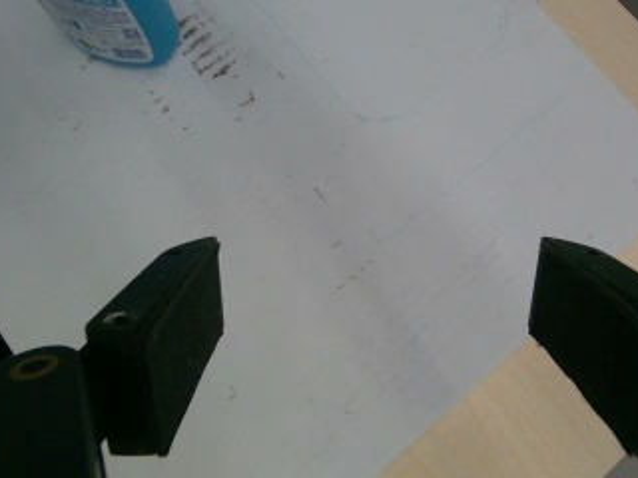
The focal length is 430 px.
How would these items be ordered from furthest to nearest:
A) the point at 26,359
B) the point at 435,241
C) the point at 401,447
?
the point at 435,241
the point at 401,447
the point at 26,359

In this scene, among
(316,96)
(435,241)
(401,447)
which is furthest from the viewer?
(316,96)

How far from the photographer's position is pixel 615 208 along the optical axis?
342 mm

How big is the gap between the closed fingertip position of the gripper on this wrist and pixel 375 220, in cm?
22.4

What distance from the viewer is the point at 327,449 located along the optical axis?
29.9 cm

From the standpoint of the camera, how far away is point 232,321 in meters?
0.314

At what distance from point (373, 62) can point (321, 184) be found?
11.7cm

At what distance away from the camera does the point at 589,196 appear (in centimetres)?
34.3

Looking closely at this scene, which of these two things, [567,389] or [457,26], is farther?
[457,26]

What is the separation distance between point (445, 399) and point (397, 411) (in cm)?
3.6

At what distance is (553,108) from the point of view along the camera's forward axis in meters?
0.359

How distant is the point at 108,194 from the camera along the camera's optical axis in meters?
0.331

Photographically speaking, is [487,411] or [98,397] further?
[487,411]

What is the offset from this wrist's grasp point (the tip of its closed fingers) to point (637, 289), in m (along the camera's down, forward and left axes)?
(0.002, -0.042, -0.040)

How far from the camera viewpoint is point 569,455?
1.002 ft

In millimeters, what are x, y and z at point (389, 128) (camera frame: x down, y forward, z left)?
(-90, 349, -58)

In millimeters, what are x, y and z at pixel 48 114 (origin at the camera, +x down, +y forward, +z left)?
(-97, 343, 209)

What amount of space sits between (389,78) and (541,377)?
26.3cm

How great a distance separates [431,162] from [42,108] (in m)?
0.308

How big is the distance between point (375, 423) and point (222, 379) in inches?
4.41

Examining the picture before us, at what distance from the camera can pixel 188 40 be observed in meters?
0.360

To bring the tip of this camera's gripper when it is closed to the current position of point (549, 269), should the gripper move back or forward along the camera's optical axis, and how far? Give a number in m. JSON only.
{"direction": "back", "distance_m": 0.022}

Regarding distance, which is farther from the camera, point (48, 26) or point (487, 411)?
point (48, 26)

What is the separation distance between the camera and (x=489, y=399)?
1.022 ft

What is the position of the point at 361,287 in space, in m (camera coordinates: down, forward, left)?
(0.036, 0.322, -0.032)

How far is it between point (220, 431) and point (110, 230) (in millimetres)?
165

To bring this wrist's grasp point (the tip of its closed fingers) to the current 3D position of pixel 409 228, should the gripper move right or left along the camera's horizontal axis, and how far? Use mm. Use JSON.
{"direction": "right", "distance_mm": 57}
